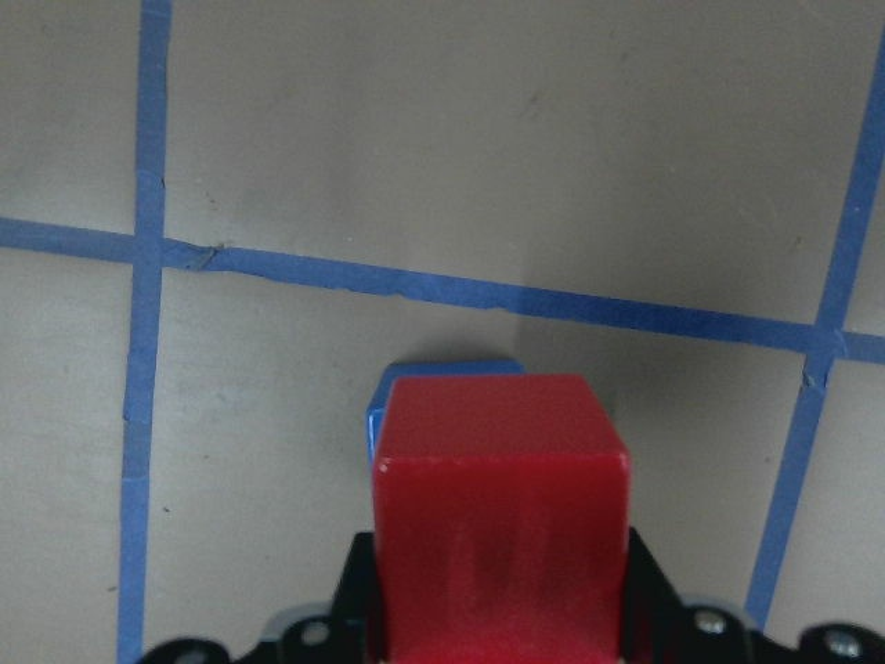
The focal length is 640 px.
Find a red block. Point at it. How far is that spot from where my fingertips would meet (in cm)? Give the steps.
Where the fingertips would meet: pixel (493, 565), depth ≈ 16.0 cm
Red block: pixel (502, 471), depth ≈ 12.1 cm
Forward = object depth − fingertip depth = 12.1 − 16.0 = -3.9 cm
Right of the fingertips ≈ -0.1 cm
Down from the fingertips ≈ -3.2 cm
Total distance = √(forward² + right² + down²) = √((-3.9)² + (-0.1)² + (-3.2)²) = 5.0 cm
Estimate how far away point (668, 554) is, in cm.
24.2
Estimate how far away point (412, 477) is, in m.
0.121
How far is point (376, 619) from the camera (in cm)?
13.1
